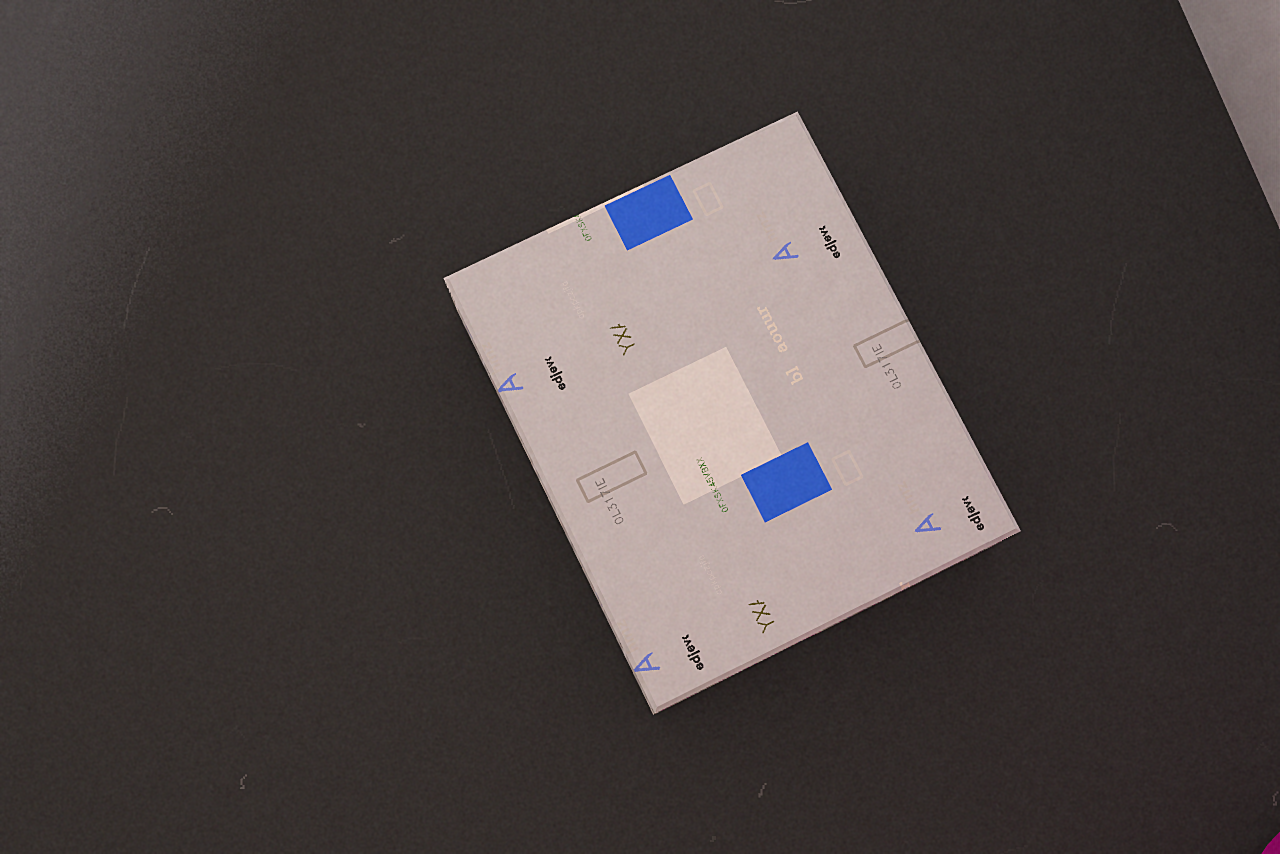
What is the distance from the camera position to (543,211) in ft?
1.111

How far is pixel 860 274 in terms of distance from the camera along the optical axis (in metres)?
0.308

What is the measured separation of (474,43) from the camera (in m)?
0.345

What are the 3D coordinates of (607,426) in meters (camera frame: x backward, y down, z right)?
(-0.303, 0.000, -0.006)

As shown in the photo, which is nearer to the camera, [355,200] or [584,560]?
[584,560]

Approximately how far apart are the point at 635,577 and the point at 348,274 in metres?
0.088

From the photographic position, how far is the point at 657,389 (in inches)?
11.97

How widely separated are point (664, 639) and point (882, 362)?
0.205 feet

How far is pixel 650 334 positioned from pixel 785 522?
0.041m

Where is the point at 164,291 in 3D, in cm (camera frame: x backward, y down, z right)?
(-33.6, -2.6, -9.3)

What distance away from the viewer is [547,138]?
341 millimetres

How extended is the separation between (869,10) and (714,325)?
84 mm

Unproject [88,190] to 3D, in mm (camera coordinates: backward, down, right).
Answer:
(-339, -47, -109)

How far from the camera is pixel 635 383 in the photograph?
0.998 ft

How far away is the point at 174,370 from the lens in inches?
13.11

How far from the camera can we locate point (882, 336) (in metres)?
0.306

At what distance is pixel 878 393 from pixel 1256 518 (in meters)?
0.083

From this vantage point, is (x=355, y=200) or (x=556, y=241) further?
(x=355, y=200)

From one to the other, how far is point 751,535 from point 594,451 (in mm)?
31

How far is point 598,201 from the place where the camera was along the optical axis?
0.339 metres
